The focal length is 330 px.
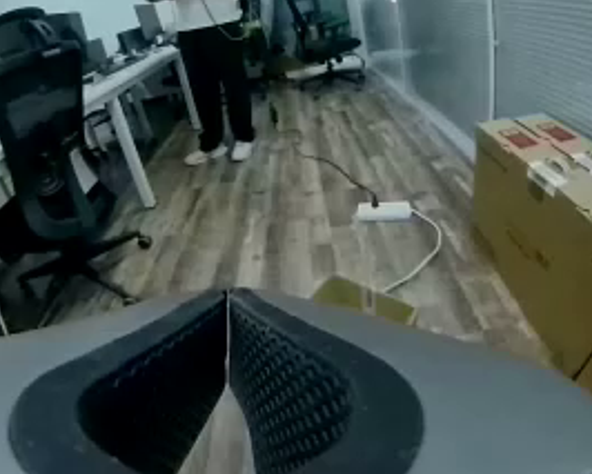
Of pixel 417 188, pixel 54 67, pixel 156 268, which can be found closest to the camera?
pixel 54 67

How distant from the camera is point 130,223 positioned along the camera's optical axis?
172.0 centimetres

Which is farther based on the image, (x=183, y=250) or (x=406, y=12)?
(x=406, y=12)

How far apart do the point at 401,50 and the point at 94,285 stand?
8.159 ft

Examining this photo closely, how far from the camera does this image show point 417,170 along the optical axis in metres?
1.733

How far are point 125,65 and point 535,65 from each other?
2.271 metres

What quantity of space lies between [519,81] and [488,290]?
768 millimetres

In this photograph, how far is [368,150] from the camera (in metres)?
1.975

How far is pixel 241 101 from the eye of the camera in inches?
77.19

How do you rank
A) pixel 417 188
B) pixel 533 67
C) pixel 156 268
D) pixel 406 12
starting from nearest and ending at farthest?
1. pixel 533 67
2. pixel 156 268
3. pixel 417 188
4. pixel 406 12

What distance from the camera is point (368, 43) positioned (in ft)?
9.935

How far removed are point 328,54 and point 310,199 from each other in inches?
67.49

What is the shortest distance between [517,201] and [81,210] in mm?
1381

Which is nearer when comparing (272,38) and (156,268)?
(156,268)

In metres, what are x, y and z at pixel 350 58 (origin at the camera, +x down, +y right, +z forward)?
(-1.840, 0.641, 3.247)

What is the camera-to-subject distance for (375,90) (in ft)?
9.032

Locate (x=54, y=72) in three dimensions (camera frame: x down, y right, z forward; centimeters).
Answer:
(-49.7, -79.0, 82.8)

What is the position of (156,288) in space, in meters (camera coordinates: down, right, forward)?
(0.231, -0.558, 1.352)

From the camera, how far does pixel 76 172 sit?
39.49 inches

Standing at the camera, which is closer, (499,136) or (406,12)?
(499,136)

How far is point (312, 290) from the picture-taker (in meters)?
1.270

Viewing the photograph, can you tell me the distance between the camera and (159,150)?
2.449m

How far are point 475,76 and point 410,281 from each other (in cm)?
99.5
